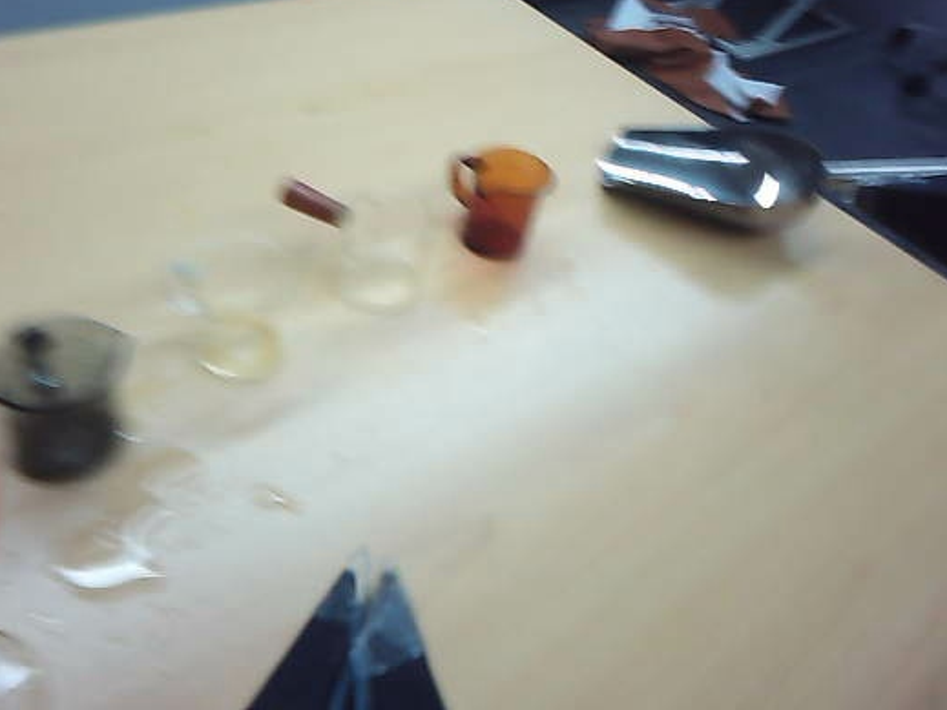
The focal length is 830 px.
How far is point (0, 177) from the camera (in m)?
0.568
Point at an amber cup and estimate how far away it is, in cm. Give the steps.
Pixel: (502, 199)
Endpoints: (468, 249), (513, 147)
Apparent size = √((513 - 468)² + (249 - 147)²) = 111 px
Real size ≈ 8.0 cm
Depth = focal length · real size / apparent size = 830 · 8.0 / 111 = 59.8 cm
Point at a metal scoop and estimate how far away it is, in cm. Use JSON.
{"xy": [723, 176], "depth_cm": 66.8}
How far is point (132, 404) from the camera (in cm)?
44.5
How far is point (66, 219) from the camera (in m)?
0.548
